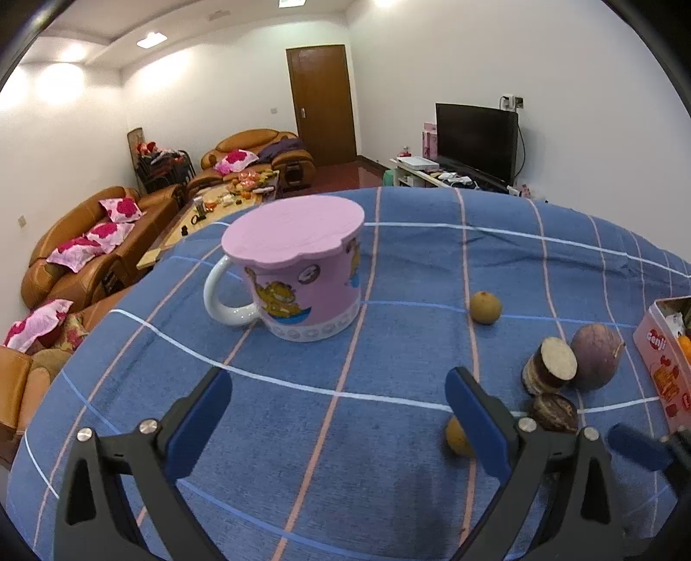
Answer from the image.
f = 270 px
Could you tell me how far apart the spot at pixel <508, 189> and the spot at pixel <496, 283> really are? [m] Round it. Tell me briefly. Answer: 1.34 m
Check if the spot at pixel <508, 189> is closer to camera than the spot at pixel <134, 212>. Answer: yes
Looking at this photo, what's the depth of the spot at pixel <244, 359>? [m] Round it. Tell me briefly. Answer: Roughly 0.19 m.
Looking at this photo, what's the depth of the spot at pixel <534, 188>? [m] Round it. Tell me briefly. Answer: Depth: 1.10 m.
How far are the spot at pixel <244, 359> and the spot at pixel <120, 266> from each other? [m] Round it. Tell me briefly. Answer: I get 1.90 m.
Could you work out the distance between the spot at pixel <270, 408> and the spot at pixel <534, 188>? [m] Round it. Tell me briefly. Answer: It's about 1.64 m.
Relative to the spot at pixel <270, 408>, how far back does the spot at pixel <496, 283> sit? [m] Round it. Tell me briefly. Answer: I'd say 0.06 m.
